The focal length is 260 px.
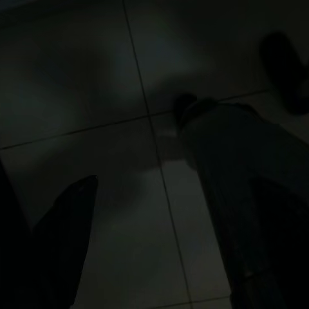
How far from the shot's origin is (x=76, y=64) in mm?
556

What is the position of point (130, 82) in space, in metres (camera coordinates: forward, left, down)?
(0.564, 0.053, -0.159)

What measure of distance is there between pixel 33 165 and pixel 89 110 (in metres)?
0.191

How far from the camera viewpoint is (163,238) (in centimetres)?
66.8

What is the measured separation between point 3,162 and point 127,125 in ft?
1.004

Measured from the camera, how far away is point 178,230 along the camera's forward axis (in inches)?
26.16

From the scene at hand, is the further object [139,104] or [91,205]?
[139,104]

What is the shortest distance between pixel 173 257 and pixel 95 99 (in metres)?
0.453

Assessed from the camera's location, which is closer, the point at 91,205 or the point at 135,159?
the point at 91,205

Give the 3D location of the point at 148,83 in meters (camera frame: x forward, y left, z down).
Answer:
(0.565, 0.013, -0.156)

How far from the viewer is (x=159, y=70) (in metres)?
0.559

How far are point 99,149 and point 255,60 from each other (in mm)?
395

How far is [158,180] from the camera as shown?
2.042ft

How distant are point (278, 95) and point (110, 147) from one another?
15.48 inches

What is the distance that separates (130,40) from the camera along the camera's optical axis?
54.3 centimetres

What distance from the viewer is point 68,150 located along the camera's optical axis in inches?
23.77

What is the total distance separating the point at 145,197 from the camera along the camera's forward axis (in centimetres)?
63.3

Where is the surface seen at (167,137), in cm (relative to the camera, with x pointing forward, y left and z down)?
(59.6, -2.9, -3.9)

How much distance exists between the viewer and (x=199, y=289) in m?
0.721

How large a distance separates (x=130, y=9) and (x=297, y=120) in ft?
1.429
